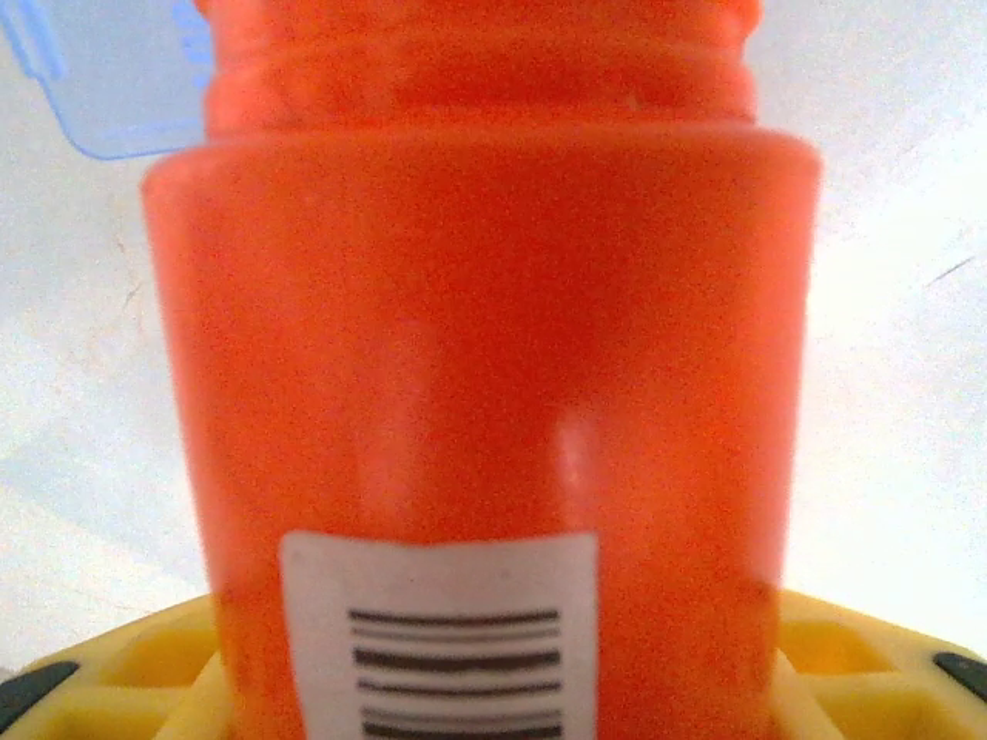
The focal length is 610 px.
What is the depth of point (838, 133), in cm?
9.2
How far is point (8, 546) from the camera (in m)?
0.267
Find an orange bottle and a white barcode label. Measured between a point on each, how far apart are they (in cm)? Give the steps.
Orange bottle: pixel (481, 245), depth ≈ 4.3 cm
White barcode label: pixel (443, 640), depth ≈ 4.8 cm
Offset across the image ≈ 3.0 cm
Depth offset = 4.8 − 4.3 = 0.5 cm
Straight-line distance = √(offset across the image² + depth offset²) = √(3.0² + 0.5²) = 3.0 cm
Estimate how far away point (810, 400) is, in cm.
12.1
